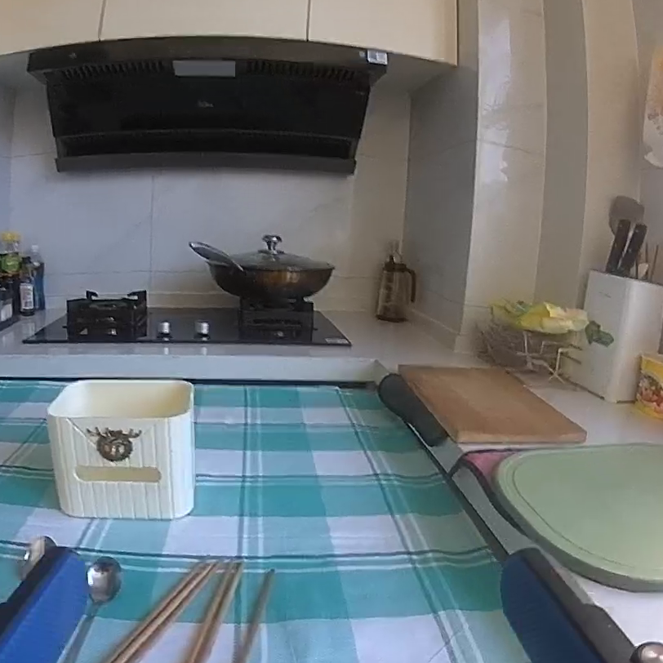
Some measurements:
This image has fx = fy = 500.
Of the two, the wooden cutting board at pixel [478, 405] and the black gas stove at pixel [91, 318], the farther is the black gas stove.
